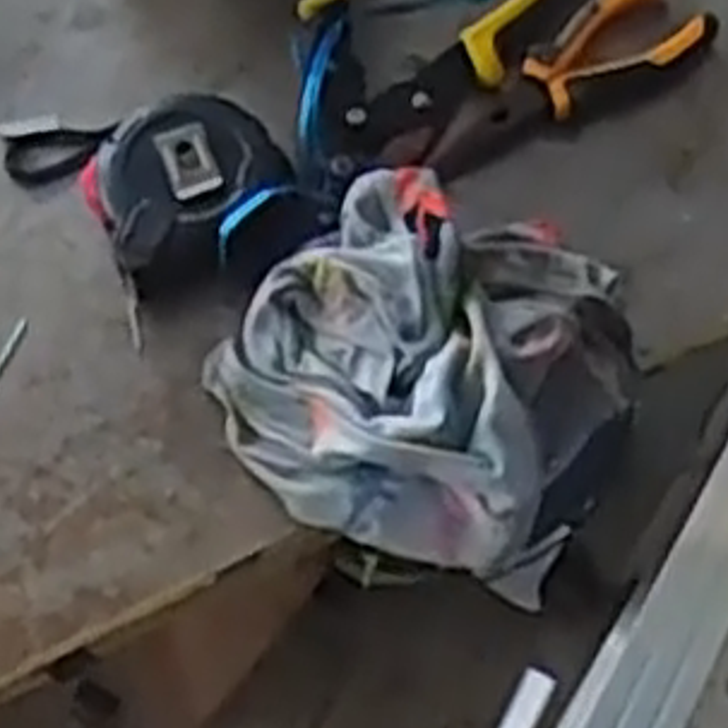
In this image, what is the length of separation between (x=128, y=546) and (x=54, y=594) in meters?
0.035

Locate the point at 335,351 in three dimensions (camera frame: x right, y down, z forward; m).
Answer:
(-0.012, -0.005, 0.681)

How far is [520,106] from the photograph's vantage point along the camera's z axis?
29.36 inches

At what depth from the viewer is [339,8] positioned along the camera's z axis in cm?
75.9

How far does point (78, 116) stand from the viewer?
76.0cm

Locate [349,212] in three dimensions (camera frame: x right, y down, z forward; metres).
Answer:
(-0.006, -0.066, 0.697)

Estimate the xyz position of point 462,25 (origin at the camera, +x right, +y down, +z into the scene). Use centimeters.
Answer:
(4.8, -16.5, 77.3)

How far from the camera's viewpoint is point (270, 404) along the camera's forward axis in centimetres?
68.2

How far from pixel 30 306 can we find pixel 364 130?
171 millimetres

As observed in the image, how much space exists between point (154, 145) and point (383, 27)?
0.441ft

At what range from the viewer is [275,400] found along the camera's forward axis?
0.681 metres

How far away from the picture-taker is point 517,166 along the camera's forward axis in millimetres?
736

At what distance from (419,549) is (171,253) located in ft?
0.542

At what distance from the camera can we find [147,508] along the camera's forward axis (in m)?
0.683

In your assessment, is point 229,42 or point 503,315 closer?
point 503,315

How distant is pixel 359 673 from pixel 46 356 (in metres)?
0.792

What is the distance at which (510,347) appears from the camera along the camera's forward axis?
67.5cm

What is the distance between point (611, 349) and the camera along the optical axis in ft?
2.318

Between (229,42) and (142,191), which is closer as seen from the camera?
(142,191)

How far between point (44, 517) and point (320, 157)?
20.1cm
